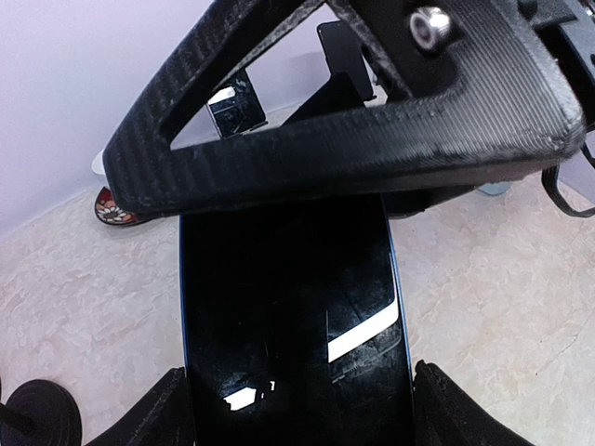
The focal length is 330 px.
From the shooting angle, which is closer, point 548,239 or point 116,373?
point 116,373

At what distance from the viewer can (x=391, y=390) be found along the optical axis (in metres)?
0.085

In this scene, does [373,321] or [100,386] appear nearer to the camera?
[373,321]

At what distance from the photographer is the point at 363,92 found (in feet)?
1.711

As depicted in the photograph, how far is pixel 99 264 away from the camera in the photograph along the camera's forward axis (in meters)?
0.365

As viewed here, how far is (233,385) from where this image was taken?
88 millimetres

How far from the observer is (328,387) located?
0.285ft

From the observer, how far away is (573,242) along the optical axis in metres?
0.308

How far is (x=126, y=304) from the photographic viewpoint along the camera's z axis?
0.317 m

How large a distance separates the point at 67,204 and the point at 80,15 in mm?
318

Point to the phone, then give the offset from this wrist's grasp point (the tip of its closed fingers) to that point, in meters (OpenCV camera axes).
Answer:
[288,316], offset (-0.004, -0.024, -0.001)

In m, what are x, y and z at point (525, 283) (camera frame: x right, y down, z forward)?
(0.237, 0.063, 0.282)

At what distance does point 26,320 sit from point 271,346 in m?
0.408

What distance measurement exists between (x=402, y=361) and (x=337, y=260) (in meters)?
0.036

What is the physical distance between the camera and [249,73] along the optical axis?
1.898ft

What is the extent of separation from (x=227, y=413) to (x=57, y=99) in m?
0.557

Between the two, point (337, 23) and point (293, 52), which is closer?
point (337, 23)

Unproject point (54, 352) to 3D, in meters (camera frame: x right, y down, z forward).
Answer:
(-0.268, 0.142, 0.272)
